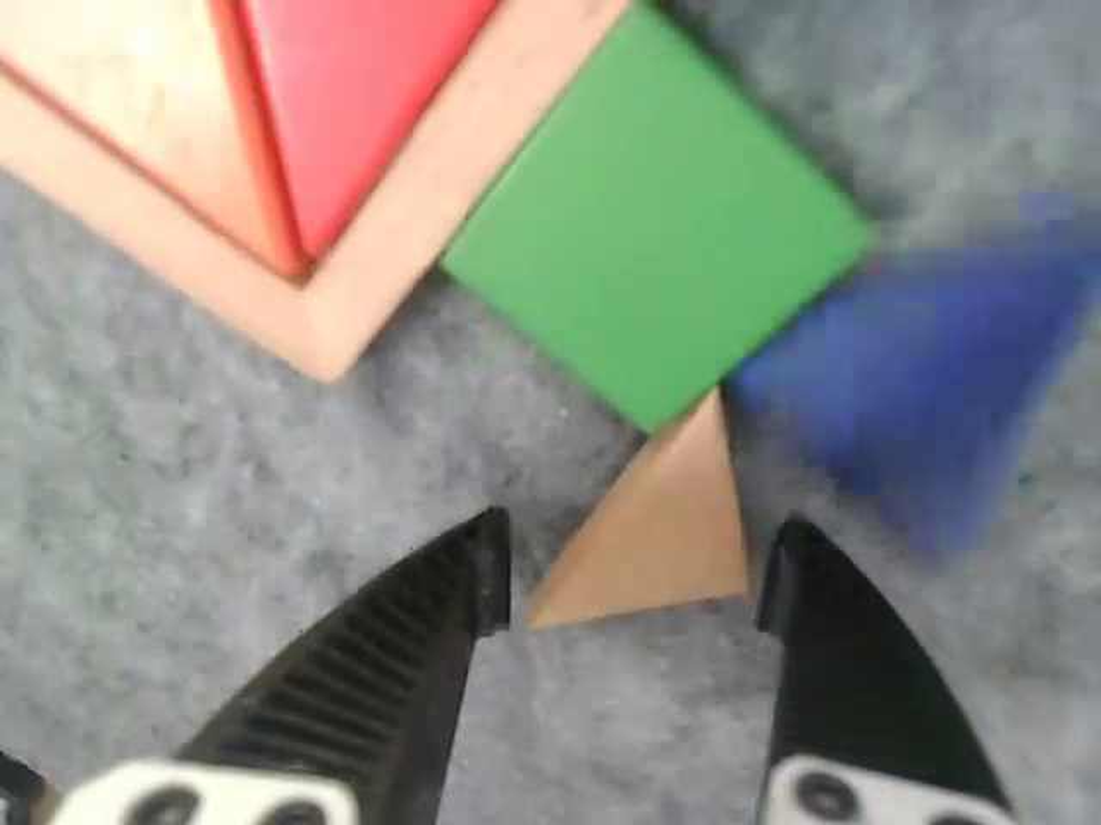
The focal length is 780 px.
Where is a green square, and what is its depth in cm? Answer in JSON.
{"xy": [656, 232], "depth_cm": 8.7}
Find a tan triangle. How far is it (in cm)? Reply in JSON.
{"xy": [663, 542], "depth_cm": 10.6}
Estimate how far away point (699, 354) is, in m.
0.09
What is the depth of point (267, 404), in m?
0.11
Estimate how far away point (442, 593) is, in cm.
10.4
